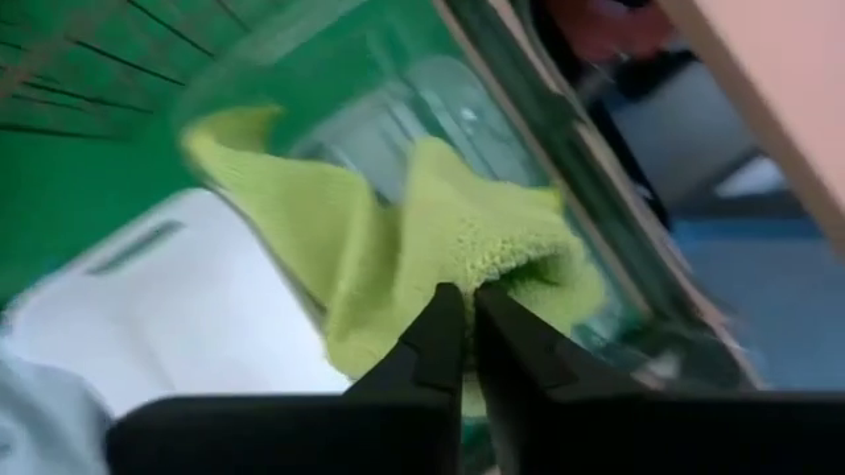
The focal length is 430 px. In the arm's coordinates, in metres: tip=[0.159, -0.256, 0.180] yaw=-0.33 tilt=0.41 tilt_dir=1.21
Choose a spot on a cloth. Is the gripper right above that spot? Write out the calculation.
Cloth: at (54, 420)
Where the gripper would land: (433, 277)
Gap right in the picture ≈ -0.256 m
Gap up in the picture ≈ -0.096 m
Picture right, in the arm's axes = (cos(yaw), sin(yaw)) = (cos(-0.33), sin(-0.33)) = (0.946, -0.324)
Picture up, in the arm's axes = (-sin(yaw), cos(yaw)) = (0.324, 0.946)
Move = gap right * picture right + gap up * picture up = -0.256 * (0.946, -0.324) + (-0.096) * (0.324, 0.946) = (-0.273, -0.008) m
Goal = tip + move = (0.159, -0.256) + (-0.273, -0.008) = (-0.114, -0.264) m
Distance to move = sqrt((-0.273)^2 + (-0.008)^2) = 0.273 m
Lined up (within 0.02 m)? 0.273 >= 0.02, so no
